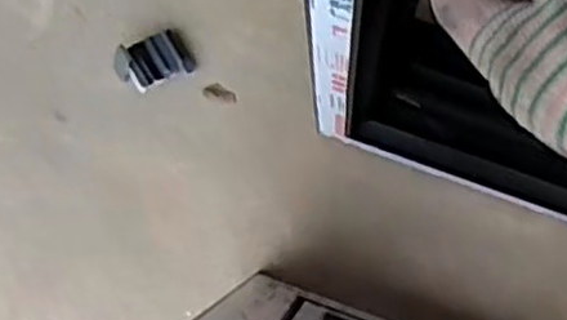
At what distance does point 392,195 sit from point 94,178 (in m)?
0.33

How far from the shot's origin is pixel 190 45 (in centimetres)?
97.3

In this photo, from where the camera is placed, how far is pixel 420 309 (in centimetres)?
94.8

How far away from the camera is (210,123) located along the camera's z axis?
969mm

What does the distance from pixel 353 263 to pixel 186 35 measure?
0.31m

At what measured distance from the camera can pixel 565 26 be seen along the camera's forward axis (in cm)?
32.1

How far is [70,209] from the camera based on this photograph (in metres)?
0.99

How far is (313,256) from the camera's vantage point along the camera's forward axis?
949mm

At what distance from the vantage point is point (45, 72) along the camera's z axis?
0.99m

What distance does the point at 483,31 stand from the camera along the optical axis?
35.1 cm

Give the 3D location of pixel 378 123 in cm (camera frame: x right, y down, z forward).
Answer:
(9.7, -3.7, 90.7)

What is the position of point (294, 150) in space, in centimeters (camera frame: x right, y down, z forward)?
(1.2, -1.0, 95.5)

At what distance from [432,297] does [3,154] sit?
50.8 cm

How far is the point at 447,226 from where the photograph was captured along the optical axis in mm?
942

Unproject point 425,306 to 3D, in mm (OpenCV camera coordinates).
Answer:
(155, 159, 948)

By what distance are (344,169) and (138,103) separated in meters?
0.24

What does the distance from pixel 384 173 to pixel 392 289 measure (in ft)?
0.42
